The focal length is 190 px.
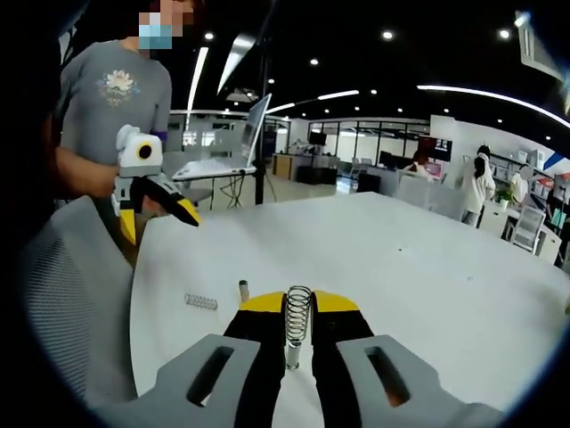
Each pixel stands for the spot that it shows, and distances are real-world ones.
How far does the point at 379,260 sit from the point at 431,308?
17.2 cm

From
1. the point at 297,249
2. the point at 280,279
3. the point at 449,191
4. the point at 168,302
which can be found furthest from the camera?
the point at 449,191

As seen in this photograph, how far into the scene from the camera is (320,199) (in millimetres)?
864

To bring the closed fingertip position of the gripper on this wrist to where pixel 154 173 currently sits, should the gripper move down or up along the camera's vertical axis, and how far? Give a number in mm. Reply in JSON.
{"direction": "up", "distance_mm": 119}

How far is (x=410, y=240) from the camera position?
484mm

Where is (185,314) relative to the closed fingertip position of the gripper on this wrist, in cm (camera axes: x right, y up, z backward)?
(-15.5, -8.6, -7.7)

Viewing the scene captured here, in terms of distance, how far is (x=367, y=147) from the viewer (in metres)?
4.989

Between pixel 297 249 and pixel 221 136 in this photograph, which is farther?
pixel 221 136

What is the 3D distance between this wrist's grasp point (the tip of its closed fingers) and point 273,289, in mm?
177

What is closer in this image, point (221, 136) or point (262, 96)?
point (262, 96)

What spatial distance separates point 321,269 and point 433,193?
0.888 meters

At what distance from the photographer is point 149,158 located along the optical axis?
0.215 m

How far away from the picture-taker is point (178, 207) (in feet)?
0.757

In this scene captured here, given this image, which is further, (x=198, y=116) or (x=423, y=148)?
(x=198, y=116)

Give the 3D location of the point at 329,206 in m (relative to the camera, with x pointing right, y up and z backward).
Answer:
(0.150, 0.013, -0.763)

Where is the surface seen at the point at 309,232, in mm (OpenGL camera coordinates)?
(44, -62, -511)

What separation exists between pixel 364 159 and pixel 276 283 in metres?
5.352

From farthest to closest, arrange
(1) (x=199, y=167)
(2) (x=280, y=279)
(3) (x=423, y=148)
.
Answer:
(3) (x=423, y=148) > (1) (x=199, y=167) > (2) (x=280, y=279)

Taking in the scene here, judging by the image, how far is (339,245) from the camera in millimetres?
446

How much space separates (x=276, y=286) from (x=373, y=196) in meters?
0.926

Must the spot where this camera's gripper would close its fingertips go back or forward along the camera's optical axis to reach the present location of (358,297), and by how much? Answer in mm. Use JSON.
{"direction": "forward", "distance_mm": 146}

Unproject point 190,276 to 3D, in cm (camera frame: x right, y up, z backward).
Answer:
(-18.2, -11.9, -28.1)

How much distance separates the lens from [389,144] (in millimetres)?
4735

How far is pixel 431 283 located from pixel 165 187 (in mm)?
514

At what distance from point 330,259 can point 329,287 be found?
0.094 meters

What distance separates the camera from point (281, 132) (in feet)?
16.098

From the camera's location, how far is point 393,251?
1.382 feet
